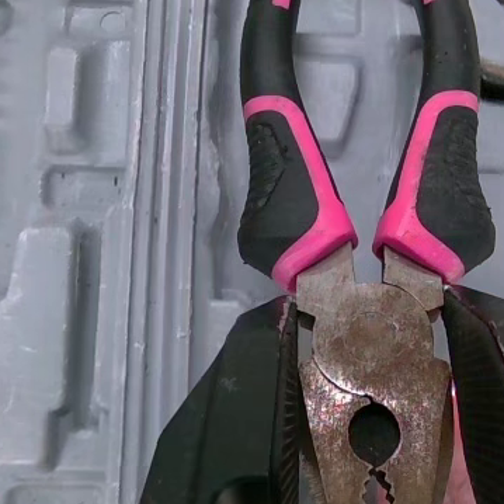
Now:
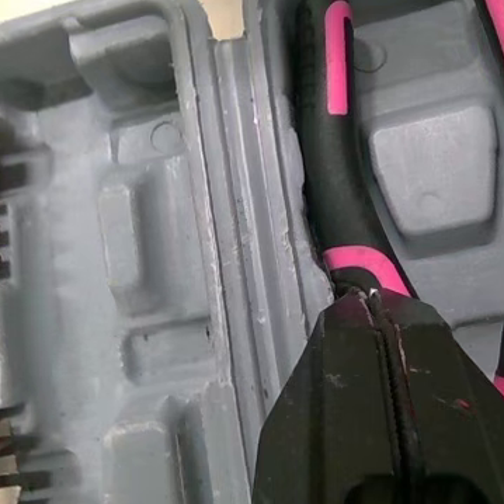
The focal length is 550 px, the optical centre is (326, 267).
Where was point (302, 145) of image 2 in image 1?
[220, 55]
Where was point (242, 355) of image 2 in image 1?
[143, 192]
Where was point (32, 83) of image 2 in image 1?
out of view
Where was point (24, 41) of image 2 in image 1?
out of view
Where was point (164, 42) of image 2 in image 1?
out of view
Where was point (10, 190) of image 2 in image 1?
out of view
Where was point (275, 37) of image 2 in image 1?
out of view
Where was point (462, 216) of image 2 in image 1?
[321, 135]
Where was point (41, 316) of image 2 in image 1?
out of view
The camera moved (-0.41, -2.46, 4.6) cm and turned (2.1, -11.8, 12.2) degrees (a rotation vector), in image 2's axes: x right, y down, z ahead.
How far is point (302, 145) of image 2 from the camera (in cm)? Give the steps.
Same point in image 1: (220, 55)
Lens distortion: small
Corrected for the turn = (220, 55) rotated by (-2.1, 11.8, -12.2) degrees = (296, 97)
Disparity in y = 97 − 145 = -48 px
Pixels from centre = 97 − 267 = -170 px
Depth = (focal length × move down − pixels from centre × move ahead) / disparity = (550 × (-2.46) − (-170) × 4.6) / (-48) = (-1353 − (-782)) / (-48) = -571 / (-48) = 11.9 cm
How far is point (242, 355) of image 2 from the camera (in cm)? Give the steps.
Same point in image 1: (143, 192)
Lens distortion: small
Corrected for the turn = (143, 192) rotated by (-2.1, 11.8, -12.2) degrees = (253, 242)
Disparity in y = 242 − 355 = -113 px
Pixels from centre = 242 − 267 = -25 px
Depth = (focal length × move down − pixels from centre × move ahead) / disparity = (550 × (-2.46) − (-25) × 4.6) / (-113) = (-1353 − (-115)) / (-113) = -1238 / (-113) = 11.0 cm
